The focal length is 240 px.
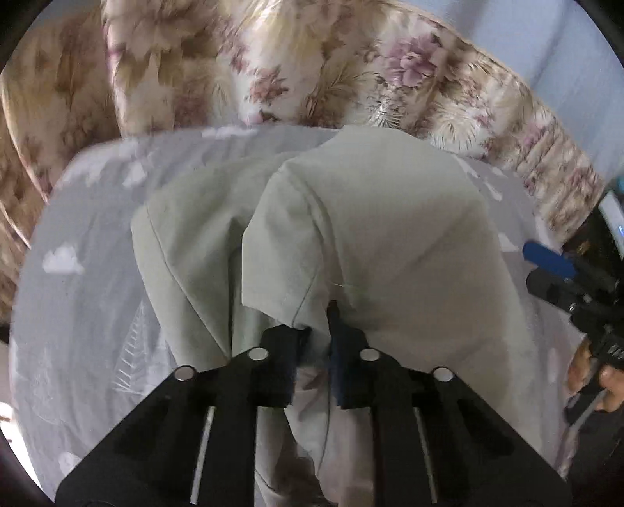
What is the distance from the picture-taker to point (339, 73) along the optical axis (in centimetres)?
37.1

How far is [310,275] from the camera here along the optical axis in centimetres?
10.0

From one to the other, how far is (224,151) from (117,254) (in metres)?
0.177

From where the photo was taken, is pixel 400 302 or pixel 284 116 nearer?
pixel 400 302

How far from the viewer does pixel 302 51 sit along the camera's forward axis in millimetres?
238

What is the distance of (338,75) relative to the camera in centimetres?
37.5

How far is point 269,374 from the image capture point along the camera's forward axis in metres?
0.069

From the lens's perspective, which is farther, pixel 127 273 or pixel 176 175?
pixel 176 175

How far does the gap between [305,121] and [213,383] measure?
39.9 cm

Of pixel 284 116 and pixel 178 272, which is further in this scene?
pixel 284 116

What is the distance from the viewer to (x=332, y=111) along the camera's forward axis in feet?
1.464

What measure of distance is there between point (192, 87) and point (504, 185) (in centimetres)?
67.2

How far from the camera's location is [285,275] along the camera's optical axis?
0.100 meters

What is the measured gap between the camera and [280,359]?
0.076m

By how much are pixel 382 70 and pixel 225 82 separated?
0.276m

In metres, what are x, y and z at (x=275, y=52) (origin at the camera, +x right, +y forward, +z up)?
(-0.047, 0.230, 0.252)

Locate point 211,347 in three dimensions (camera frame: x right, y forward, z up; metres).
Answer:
(-0.053, 0.112, -0.052)
